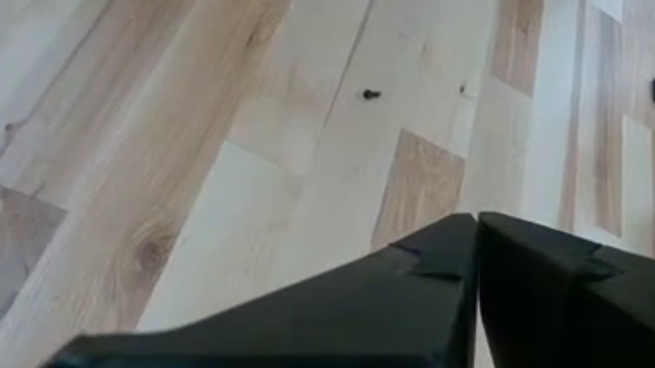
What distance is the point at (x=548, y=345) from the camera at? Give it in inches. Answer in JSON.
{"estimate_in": 3}
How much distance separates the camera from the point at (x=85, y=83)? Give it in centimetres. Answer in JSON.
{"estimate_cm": 28}
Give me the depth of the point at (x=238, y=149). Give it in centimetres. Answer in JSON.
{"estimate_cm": 30}
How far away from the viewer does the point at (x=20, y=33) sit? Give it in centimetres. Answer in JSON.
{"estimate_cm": 28}
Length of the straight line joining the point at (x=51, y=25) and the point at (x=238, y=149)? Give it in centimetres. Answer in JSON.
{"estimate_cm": 10}
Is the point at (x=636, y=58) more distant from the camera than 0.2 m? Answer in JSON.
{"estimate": true}
